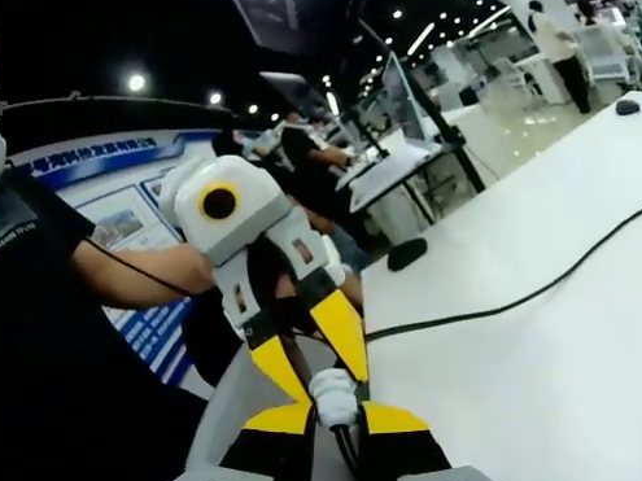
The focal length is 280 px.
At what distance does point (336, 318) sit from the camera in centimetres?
16.0

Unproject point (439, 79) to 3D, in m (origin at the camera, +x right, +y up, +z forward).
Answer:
(2.234, 3.201, 4.326)

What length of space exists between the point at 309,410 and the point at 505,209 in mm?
542

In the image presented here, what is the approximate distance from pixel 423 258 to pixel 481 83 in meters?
5.546

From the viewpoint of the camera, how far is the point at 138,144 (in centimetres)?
195.6

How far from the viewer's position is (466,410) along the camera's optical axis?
21.7cm

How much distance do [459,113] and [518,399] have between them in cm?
211.6

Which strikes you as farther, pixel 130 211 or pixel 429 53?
pixel 429 53

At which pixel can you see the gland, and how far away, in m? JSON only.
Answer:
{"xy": [336, 398], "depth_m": 0.105}

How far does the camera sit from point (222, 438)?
0.238 meters

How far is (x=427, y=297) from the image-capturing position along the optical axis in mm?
426

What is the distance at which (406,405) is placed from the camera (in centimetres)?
27.5

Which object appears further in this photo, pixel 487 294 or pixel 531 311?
pixel 487 294

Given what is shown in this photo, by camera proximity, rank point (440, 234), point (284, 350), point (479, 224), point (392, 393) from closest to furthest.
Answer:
point (284, 350), point (392, 393), point (479, 224), point (440, 234)

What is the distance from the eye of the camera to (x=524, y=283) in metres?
0.297

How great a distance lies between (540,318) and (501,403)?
0.115 meters

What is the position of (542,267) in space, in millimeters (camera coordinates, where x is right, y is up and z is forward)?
(307, -27, 288)

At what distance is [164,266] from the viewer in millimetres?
328
